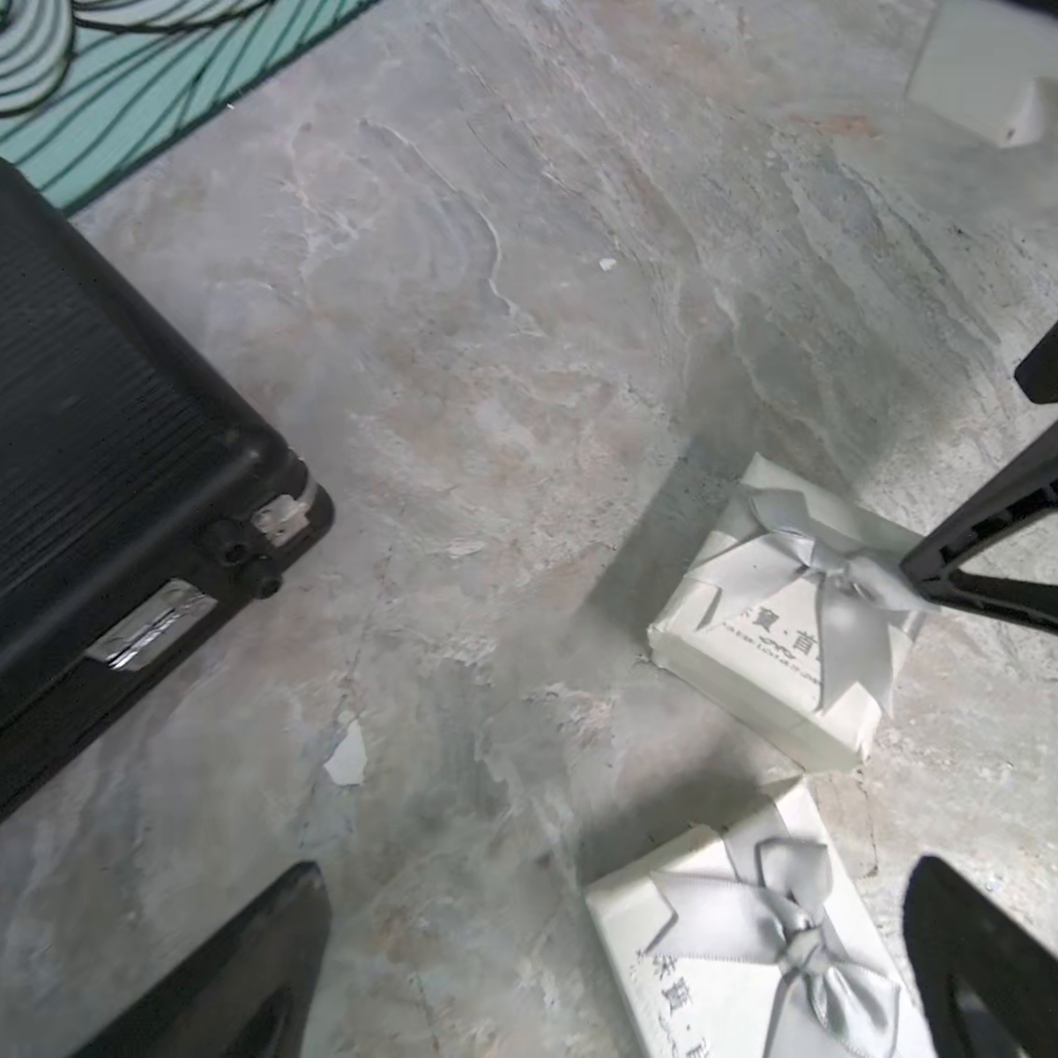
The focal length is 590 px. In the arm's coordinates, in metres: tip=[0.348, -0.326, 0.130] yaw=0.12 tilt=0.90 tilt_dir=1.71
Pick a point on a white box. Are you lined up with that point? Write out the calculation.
White box: pixel (746, 659)
Going straight down, the gripper lands at: (622, 851)
Gap right in the image: about 0.038 m
Gap up in the image: about 0.051 m
Image right, in the arm's axes = (cos(yaw), sin(yaw)) = (cos(0.12), sin(0.12)) = (0.993, 0.120)
Image up, in the arm's axes = (-sin(yaw), cos(yaw)) = (-0.120, 0.993)
Move = gap right * image right + gap up * image up = 0.038 * (0.993, 0.120) + 0.051 * (-0.120, 0.993) = (0.032, 0.055) m
Goal = tip + move = (0.348, -0.326) + (0.032, 0.055) = (0.380, -0.271) m
Distance to move = sqrt(0.032^2 + 0.055^2) = 0.064 m
Lined up (within 0.02 m)? 0.064 >= 0.02, so no
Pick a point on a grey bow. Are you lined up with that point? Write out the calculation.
Grey bow: pixel (763, 923)
Going straight down, the gripper lands at: (622, 851)
Gap right in the image: about 0.039 m
Gap up in the image: about -0.016 m
Image right, in the arm's axes = (cos(yaw), sin(yaw)) = (cos(0.12), sin(0.12)) = (0.993, 0.120)
Image up, in the arm's axes = (-sin(yaw), cos(yaw)) = (-0.120, 0.993)
Move = gap right * image right + gap up * image up = 0.039 * (0.993, 0.120) + (-0.016) * (-0.120, 0.993) = (0.041, -0.011) m
Goal = tip + move = (0.348, -0.326) + (0.041, -0.011) = (0.389, -0.337) m
Distance to move = sqrt(0.041^2 + (-0.011)^2) = 0.042 m
Lined up (within 0.02 m)? 0.042 >= 0.02, so no
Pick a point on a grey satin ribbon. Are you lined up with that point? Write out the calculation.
Grey satin ribbon: pixel (763, 563)
Going straight down, the gripper lands at: (622, 851)
Gap right in the image: about 0.046 m
Gap up in the image: about 0.079 m
Image right, in the arm's axes = (cos(yaw), sin(yaw)) = (cos(0.12), sin(0.12)) = (0.993, 0.120)
Image up, in the arm's axes = (-sin(yaw), cos(yaw)) = (-0.120, 0.993)
Move = gap right * image right + gap up * image up = 0.046 * (0.993, 0.120) + 0.079 * (-0.120, 0.993) = (0.036, 0.084) m
Goal = tip + move = (0.348, -0.326) + (0.036, 0.084) = (0.384, -0.242) m
Distance to move = sqrt(0.036^2 + 0.084^2) = 0.091 m
Lined up (within 0.02 m)? 0.091 >= 0.02, so no
